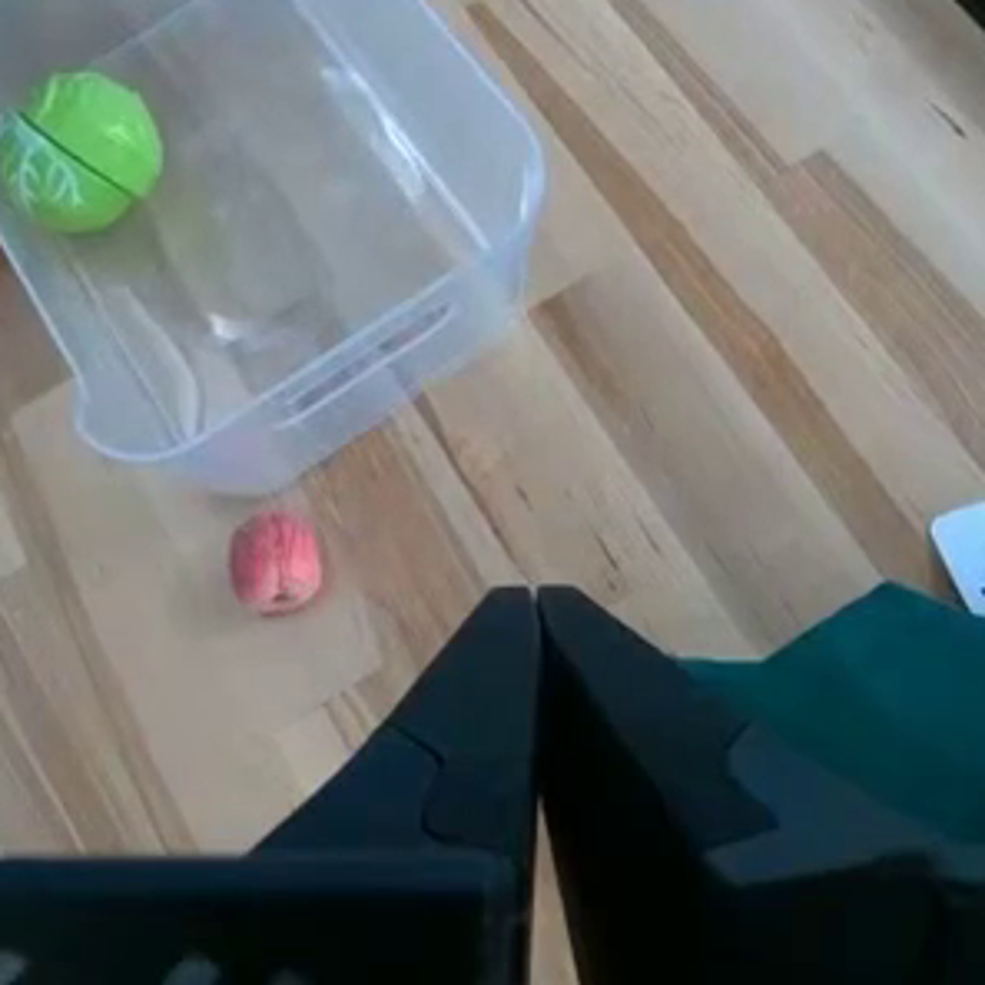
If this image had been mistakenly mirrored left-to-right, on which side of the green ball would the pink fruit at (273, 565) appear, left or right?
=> left
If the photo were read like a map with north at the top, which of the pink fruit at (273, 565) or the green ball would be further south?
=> the pink fruit
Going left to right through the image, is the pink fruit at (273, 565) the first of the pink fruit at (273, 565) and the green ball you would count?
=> no
